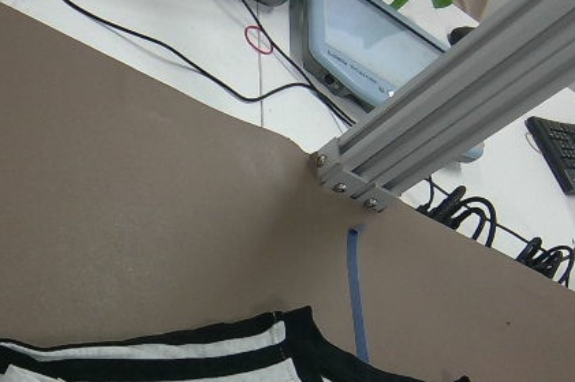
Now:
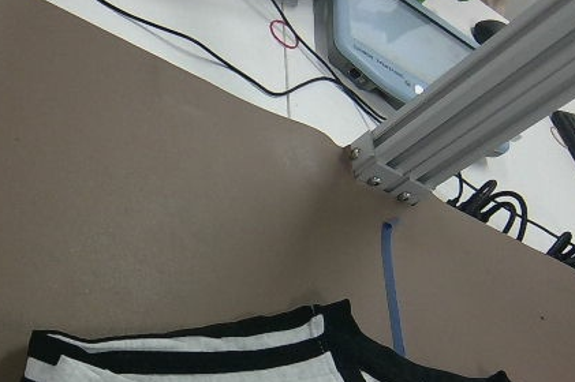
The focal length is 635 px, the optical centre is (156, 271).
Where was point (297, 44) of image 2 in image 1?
[271, 50]
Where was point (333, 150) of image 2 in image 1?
[301, 157]
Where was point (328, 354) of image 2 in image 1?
[289, 360]
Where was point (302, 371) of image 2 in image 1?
[262, 378]
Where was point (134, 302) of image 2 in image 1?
[92, 309]
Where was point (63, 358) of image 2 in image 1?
[11, 367]
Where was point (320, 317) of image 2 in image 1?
[281, 323]
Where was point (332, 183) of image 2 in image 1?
[298, 190]
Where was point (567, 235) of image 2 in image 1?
[537, 240]
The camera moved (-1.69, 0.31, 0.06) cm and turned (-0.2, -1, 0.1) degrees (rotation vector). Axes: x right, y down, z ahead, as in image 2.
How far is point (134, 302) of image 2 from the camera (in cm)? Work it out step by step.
Match in image 1: (92, 309)
Lens distortion: small
With the camera's turn undone = (92, 309) rotated by (0.2, 1, -0.1) degrees = (103, 307)
Disparity in x = 103 - 134 = -31 px
Pixels from centre = 103 - 156 = -53 px
Depth = (focal length · move right - pixels from centre · move ahead) / disparity = (635 · (-1.69) - (-53) · 0.06) / (-31) = (-1073.15 - (-3.18)) / (-31) = -1069.97 / (-31) = 34.5 cm
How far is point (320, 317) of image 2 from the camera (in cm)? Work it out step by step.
Match in image 1: (281, 323)
Lens distortion: small
With the camera's turn undone = (281, 323) rotated by (0.2, 1, -0.1) degrees = (293, 321)
Disparity in x = 293 - 320 = -27 px
Pixels from centre = 293 - 156 = 137 px
Depth = (focal length · move right - pixels from centre · move ahead) / disparity = (635 · (-1.69) - 137 · 0.06) / (-27) = (-1073.15 - 8.22) / (-27) = -1081.37 / (-27) = 40.1 cm
